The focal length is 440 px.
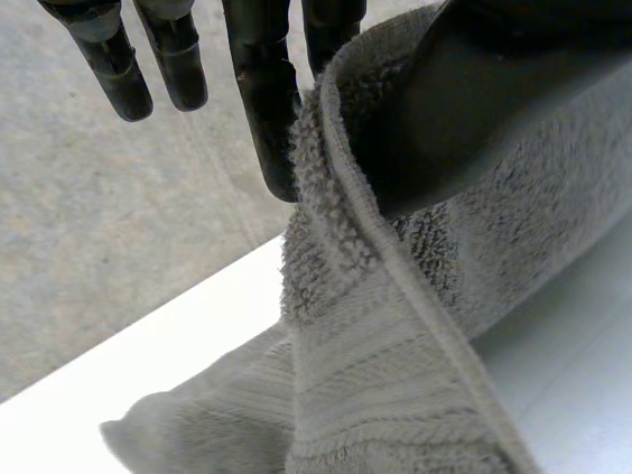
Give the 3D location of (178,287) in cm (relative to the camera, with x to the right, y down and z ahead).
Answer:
(-21.1, 7.7, 67.7)

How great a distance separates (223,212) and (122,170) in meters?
0.16

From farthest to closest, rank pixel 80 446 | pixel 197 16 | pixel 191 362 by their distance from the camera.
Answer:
pixel 197 16 → pixel 191 362 → pixel 80 446

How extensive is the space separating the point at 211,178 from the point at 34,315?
0.31m

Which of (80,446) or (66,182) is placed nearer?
(80,446)

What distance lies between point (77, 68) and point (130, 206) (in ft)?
0.64

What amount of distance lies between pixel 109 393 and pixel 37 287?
0.21 metres

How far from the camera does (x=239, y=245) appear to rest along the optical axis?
72.0cm

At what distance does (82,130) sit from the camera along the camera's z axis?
1.950 feet

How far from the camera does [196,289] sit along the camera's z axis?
665 millimetres

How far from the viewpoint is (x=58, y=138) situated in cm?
58.2

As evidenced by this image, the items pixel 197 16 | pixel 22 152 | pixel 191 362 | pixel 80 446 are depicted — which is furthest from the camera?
pixel 197 16

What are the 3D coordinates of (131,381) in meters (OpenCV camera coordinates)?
(-0.199, 0.156, 0.475)

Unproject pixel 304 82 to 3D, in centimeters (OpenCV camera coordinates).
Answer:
(-2.0, -26.7, 75.5)

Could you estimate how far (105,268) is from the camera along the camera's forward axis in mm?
624

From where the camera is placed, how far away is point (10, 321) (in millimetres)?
573

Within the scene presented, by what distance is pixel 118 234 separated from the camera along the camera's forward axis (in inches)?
24.72

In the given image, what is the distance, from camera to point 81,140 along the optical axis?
23.41 inches

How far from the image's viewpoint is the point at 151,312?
659 millimetres

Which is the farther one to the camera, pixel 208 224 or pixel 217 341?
pixel 208 224

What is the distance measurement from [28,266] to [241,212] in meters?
0.30

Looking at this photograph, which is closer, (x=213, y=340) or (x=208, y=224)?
(x=213, y=340)

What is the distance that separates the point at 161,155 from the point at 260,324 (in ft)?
1.06
